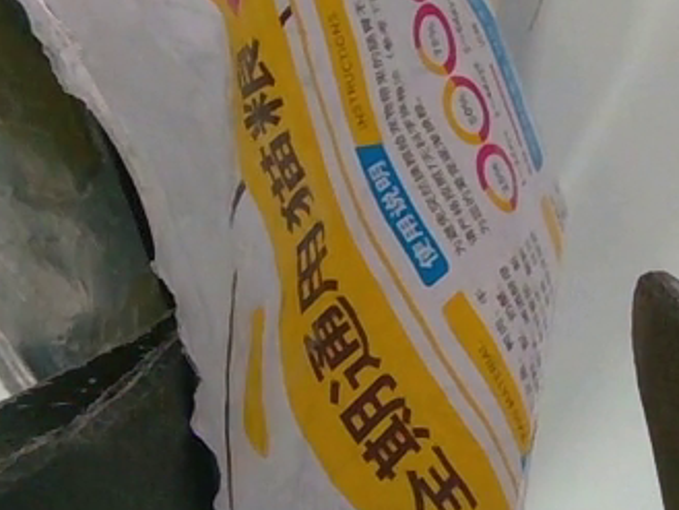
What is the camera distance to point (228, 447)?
0.129 metres

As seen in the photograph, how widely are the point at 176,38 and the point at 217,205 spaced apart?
2.4 centimetres

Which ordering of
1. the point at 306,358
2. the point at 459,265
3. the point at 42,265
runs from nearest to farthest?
the point at 42,265, the point at 306,358, the point at 459,265

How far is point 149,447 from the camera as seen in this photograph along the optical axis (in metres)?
0.101

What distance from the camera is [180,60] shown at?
123mm

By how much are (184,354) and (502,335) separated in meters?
0.097

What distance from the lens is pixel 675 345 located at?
116 mm

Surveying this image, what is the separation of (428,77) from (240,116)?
0.069 metres

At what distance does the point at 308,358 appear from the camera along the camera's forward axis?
0.148 metres

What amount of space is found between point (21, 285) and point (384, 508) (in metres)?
0.071

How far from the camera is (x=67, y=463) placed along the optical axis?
81mm

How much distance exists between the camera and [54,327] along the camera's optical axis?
0.128m

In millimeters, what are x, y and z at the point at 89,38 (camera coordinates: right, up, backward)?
(-29, 26, -107)

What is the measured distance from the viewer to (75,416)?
92mm

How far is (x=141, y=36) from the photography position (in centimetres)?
11.6

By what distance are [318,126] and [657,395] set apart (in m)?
0.073

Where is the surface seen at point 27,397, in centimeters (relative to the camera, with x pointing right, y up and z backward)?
(-3.2, -1.5, -9.9)

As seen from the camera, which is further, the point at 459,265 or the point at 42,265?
the point at 459,265

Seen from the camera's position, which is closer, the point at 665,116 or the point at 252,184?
the point at 252,184

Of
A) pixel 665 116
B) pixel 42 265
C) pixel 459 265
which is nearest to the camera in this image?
pixel 42 265

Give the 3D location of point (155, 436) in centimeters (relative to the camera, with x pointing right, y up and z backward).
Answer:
(-2.0, -2.0, -10.3)

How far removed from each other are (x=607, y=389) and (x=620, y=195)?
95mm

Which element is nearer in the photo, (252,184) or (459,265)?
(252,184)
